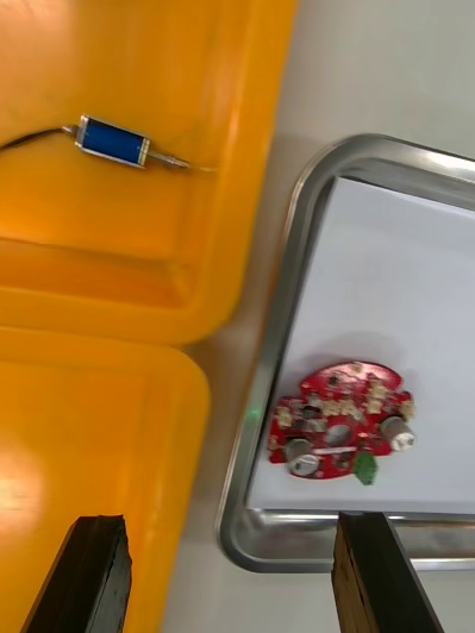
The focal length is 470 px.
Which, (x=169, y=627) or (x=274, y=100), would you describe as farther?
(x=169, y=627)

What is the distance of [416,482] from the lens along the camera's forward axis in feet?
1.089

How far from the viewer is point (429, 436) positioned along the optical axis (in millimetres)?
320

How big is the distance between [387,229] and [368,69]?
0.084m

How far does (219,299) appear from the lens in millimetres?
187

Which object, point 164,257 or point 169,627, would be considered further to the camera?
point 169,627

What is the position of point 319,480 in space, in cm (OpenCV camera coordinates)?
(5.4, 10.8, 31.1)

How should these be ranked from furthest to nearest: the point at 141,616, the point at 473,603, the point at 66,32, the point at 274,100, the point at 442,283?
the point at 473,603 → the point at 442,283 → the point at 141,616 → the point at 66,32 → the point at 274,100

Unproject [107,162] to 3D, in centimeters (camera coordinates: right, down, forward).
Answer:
(-6.2, -7.4, 22.3)

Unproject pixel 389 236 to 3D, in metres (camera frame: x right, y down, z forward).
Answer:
(0.087, -0.046, 0.266)

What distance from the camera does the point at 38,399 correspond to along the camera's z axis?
0.254 meters

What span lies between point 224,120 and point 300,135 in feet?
0.250

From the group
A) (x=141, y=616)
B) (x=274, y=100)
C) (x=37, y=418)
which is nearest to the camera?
(x=274, y=100)

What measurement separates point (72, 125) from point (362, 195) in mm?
152

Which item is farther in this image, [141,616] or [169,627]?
[169,627]

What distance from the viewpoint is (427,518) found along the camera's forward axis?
13.54 inches

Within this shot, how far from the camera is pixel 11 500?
0.270 m

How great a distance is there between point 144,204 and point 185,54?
72 mm

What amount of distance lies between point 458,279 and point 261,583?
0.247m

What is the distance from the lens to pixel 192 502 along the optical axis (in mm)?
297

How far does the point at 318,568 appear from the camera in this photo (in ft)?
0.989

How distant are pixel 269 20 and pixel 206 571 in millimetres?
319

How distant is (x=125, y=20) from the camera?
20.5 cm
